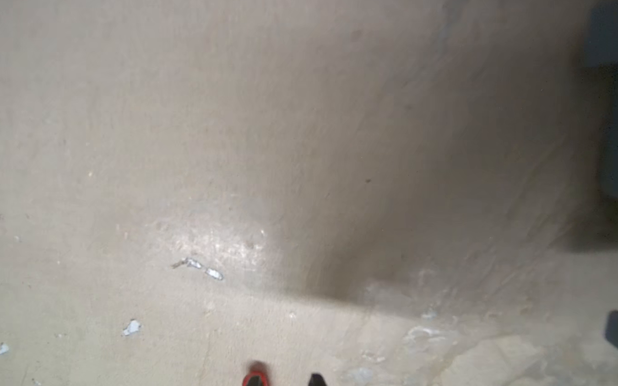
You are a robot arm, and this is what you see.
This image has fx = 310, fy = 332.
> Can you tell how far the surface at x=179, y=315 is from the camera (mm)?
133 millimeters
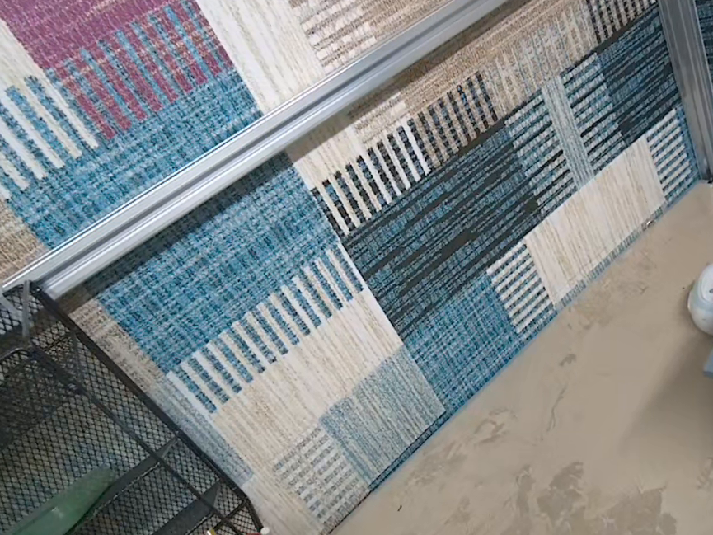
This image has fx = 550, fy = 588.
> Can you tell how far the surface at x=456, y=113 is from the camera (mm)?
654 millimeters
